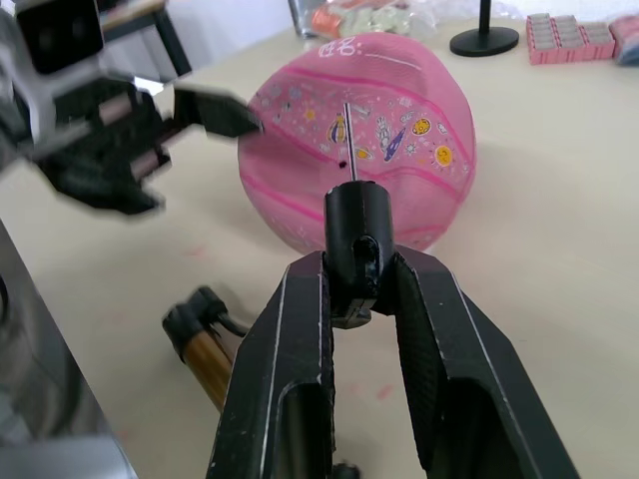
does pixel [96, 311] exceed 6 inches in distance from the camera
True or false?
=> true
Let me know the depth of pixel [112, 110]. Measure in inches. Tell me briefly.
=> I'd say 9.0 inches.
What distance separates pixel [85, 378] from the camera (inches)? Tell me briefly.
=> 12.2 inches.
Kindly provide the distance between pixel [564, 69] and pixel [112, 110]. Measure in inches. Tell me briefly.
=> It comes to 20.2 inches.
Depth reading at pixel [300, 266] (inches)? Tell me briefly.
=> Around 3.5 inches.
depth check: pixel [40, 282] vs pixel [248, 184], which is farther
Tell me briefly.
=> Pixel [40, 282] sits farther back.
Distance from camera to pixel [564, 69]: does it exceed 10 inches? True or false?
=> true
